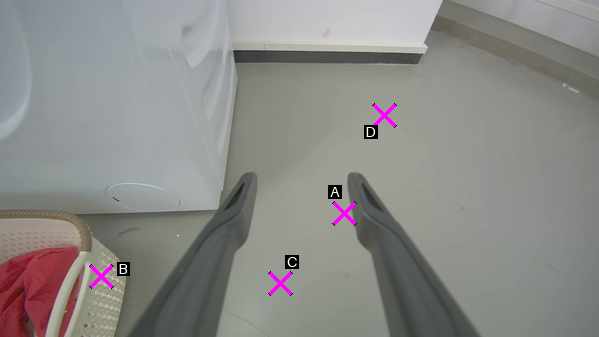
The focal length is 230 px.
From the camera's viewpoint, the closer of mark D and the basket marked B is the basket marked B.
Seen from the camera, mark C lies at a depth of 409 millimetres.
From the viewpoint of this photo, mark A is 499 millimetres away.
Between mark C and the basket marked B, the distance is 265 millimetres.
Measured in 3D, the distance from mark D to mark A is 364 millimetres.
